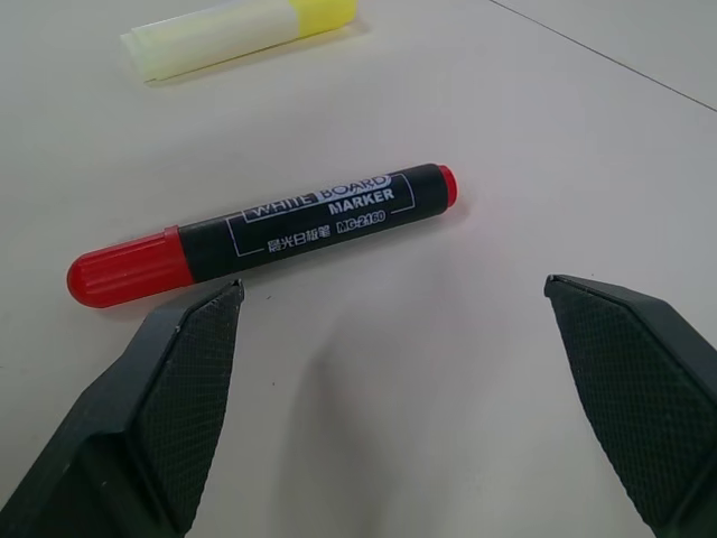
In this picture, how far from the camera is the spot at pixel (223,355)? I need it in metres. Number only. 0.087
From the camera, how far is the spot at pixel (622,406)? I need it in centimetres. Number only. 7.4
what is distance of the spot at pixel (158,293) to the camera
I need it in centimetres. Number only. 12.9
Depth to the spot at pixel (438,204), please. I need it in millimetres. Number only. 147
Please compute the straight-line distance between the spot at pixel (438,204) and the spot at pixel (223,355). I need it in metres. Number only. 0.089
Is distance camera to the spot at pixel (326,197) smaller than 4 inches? No
